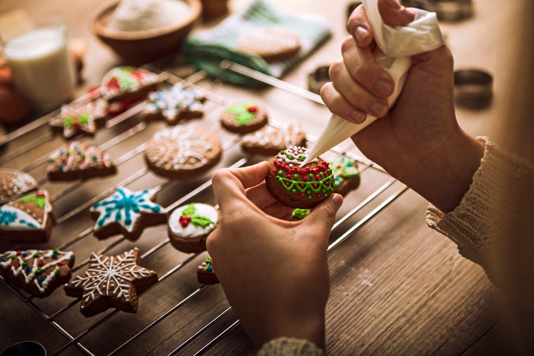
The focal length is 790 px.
Q: Exceeds 130 millimeters in width: the white milk? Answer yes or no.
A: No
Q: From the camera, how far is the white milk in mm?
A: 821
Q: Length of the gingerbread cookie seen at (111, 283) in mm?
A: 67
Q: I need the length of the round gingerbread cookie seen at (182, 152). (Unit: mm)
A: 71
